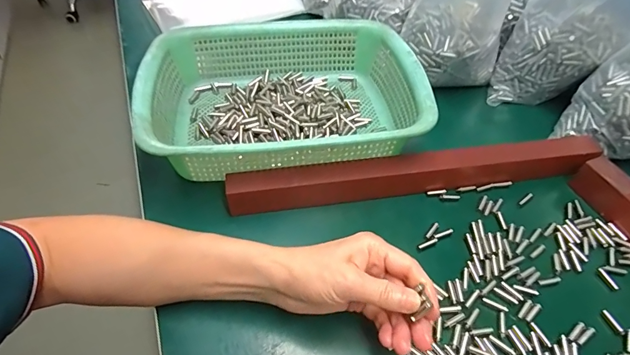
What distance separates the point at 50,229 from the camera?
0.310 m

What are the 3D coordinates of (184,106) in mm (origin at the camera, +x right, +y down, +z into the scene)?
(-161, -87, 470)

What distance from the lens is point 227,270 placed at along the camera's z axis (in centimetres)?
28.7

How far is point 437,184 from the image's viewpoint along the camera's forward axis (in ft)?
1.350

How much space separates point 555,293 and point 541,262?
0.030 m

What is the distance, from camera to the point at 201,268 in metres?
0.287

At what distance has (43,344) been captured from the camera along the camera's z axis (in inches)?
18.22

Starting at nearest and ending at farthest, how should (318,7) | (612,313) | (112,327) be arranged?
(612,313)
(112,327)
(318,7)

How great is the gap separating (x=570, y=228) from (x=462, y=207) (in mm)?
105

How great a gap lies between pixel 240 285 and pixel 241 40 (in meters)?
0.323

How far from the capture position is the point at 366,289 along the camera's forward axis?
0.863 feet

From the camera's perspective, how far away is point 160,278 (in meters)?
0.293

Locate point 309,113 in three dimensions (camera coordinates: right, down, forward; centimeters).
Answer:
(-0.7, -7.6, 45.3)

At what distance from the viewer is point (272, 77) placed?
0.516 m

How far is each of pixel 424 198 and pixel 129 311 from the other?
411 mm

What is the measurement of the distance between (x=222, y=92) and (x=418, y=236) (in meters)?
0.304

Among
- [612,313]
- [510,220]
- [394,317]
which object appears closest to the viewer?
[394,317]

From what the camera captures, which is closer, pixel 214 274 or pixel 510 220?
pixel 214 274

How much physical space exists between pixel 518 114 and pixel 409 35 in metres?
0.182

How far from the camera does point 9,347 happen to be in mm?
445

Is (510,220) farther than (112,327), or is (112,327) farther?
(112,327)

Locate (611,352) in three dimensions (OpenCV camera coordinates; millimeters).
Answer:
(238, 140, 307)

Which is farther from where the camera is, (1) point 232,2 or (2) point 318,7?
(1) point 232,2
